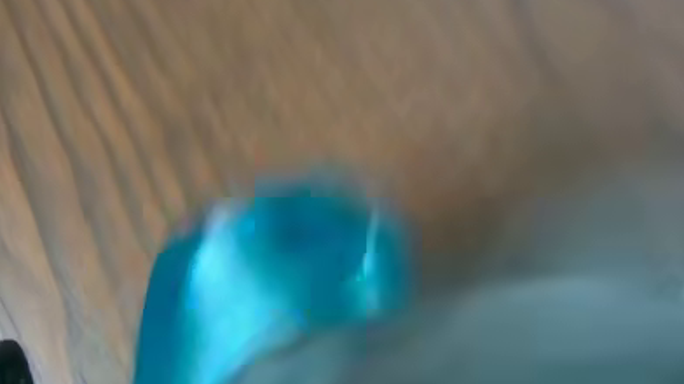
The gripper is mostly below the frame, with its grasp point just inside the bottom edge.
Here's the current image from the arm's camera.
### What's the horizontal offset of the blue bottle from the tool tip in this view?
0.7cm to the left

### How far does the arm still need to advance before the fingertips are even with the blue bottle?
A. 8.3cm B. 14.3cm
A. 8.3cm

